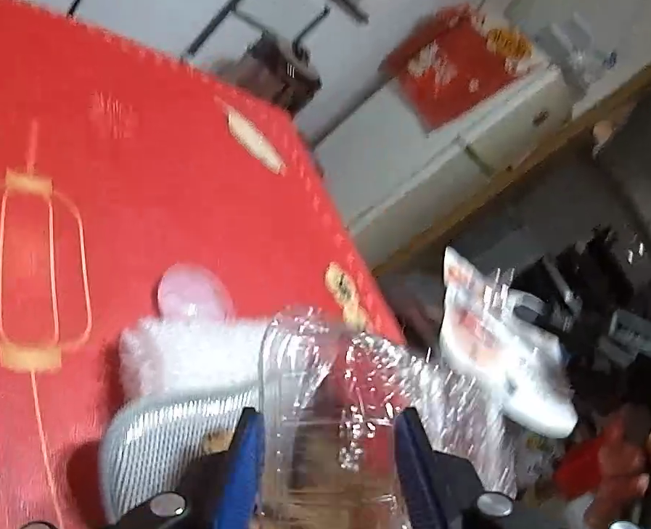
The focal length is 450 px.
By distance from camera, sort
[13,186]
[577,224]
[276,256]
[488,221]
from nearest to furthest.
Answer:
[13,186] → [276,256] → [488,221] → [577,224]

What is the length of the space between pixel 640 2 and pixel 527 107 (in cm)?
111.5

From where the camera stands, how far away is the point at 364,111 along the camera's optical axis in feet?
6.249

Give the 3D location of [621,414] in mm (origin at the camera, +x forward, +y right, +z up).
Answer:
(270, 226, -108)

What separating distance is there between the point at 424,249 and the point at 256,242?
6.369 feet

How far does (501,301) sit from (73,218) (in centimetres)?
31.7

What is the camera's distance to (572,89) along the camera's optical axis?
166.7cm

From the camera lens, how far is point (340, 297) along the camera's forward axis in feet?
1.651

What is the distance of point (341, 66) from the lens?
1.839 meters

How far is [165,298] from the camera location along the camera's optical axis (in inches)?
12.25

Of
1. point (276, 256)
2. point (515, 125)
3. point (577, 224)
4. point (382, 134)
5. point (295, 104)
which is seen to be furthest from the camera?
point (577, 224)

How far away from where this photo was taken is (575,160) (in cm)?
348.8

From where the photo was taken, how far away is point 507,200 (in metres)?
2.220

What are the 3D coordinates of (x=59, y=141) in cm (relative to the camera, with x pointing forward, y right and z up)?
(32.1, -22.4, 11.0)

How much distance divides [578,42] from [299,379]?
6.405 ft

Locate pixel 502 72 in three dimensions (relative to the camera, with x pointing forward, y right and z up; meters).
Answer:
(1.545, 0.684, 0.767)

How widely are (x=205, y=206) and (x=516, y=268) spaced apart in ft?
10.824

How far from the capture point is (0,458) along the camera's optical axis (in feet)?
0.529

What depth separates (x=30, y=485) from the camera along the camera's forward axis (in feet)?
0.542

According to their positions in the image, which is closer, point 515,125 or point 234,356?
point 234,356

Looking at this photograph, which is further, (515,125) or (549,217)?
(549,217)

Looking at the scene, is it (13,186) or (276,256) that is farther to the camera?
(276,256)
